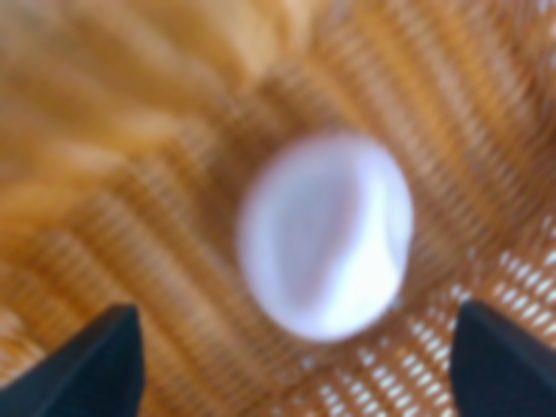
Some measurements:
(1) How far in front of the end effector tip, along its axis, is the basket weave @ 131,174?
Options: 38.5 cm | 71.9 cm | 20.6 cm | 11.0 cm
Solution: 11.0 cm
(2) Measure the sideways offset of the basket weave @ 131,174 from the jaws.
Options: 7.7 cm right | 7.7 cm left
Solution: 7.7 cm left
